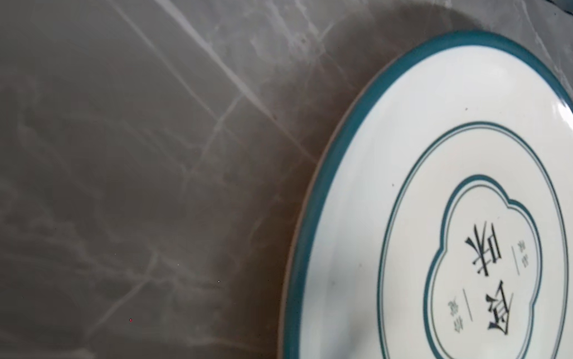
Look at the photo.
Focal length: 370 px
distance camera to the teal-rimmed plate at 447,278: 128mm.
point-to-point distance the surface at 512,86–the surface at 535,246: 71mm.
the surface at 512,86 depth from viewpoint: 139mm.
